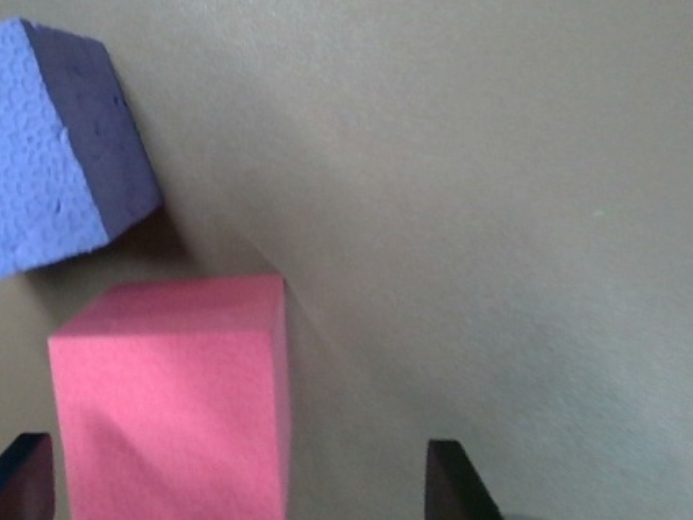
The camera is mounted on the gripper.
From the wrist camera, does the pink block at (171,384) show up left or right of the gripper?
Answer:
left
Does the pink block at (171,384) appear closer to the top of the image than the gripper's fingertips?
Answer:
yes
